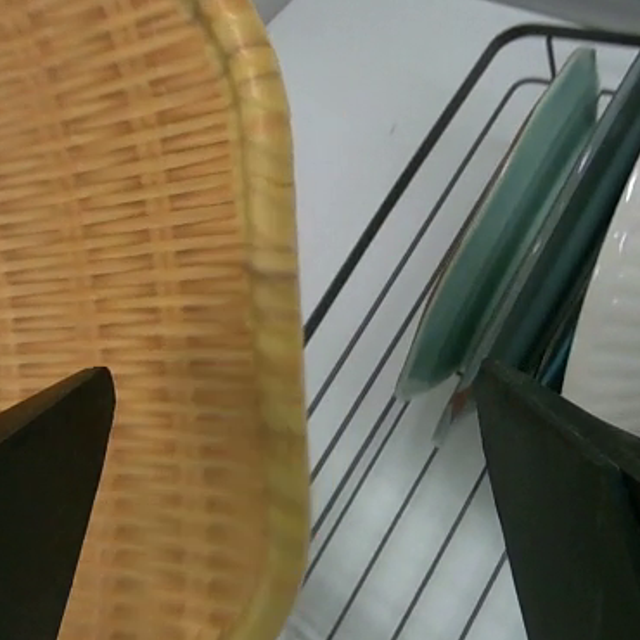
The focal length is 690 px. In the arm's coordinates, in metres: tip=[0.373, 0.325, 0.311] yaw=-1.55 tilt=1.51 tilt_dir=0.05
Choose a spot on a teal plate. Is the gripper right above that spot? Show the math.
Teal plate: pixel (601, 187)
Spot straight below the gripper: (512, 612)
Offset right in the image ≈ 0.080 m
Offset up in the image ≈ 0.090 m
Image right, in the arm's axes = (cos(yaw), sin(yaw)) = (cos(-1.55), sin(-1.55)) = (0.021, -1.000)
Image up, in the arm's axes = (-sin(yaw), cos(yaw)) = (1.000, 0.021)
Move = offset right · image right + offset up · image up = 0.080 · (0.021, -1.000) + 0.090 · (1.000, 0.021) = (0.092, -0.078) m
Target = tip + move = (0.373, 0.325) + (0.092, -0.078) = (0.465, 0.247) m
Length of the move = √(0.092² + (-0.078)²) = 0.121 m
Lined up (within 0.02 m)? 0.121 ≥ 0.02, so no
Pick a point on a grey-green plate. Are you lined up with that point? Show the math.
Grey-green plate: pixel (505, 224)
Spot straight below the gripper: (512, 612)
Offset right in the image ≈ 0.046 m
Offset up in the image ≈ 0.104 m
Image right, in the arm's axes = (cos(yaw), sin(yaw)) = (cos(-1.55), sin(-1.55)) = (0.021, -1.000)
Image up, in the arm's axes = (-sin(yaw), cos(yaw)) = (1.000, 0.021)
Move = offset right · image right + offset up · image up = 0.046 · (0.021, -1.000) + 0.104 · (1.000, 0.021) = (0.105, -0.044) m
Target = tip + move = (0.373, 0.325) + (0.105, -0.044) = (0.478, 0.281) m
Length of the move = √(0.105² + (-0.044)²) = 0.114 m
Lined up (within 0.02 m)? 0.114 ≥ 0.02, so no
